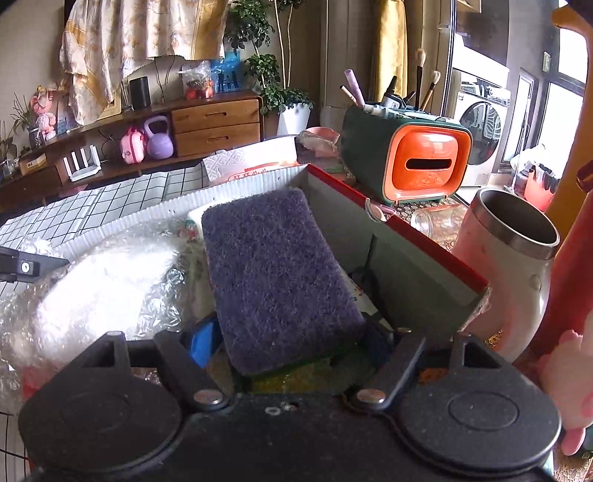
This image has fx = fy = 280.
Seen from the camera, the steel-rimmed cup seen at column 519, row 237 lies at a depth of 144 millimetres.
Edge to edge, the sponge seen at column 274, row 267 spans 67 millimetres.
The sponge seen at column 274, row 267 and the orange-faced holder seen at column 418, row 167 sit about 336 millimetres from each other.
